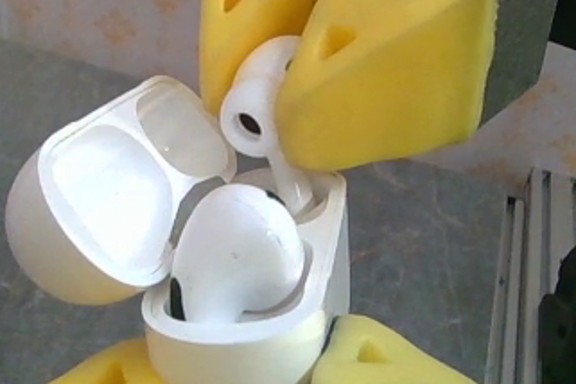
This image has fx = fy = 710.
If something were placed exactly halfway between the white earbud at (239, 257) and the hinged lid, would it appear to the left of the white earbud at (239, 257)?
yes
If this photo were turned upside down, would the white earbud at (239, 257) show up to the left or right of the hinged lid?
left
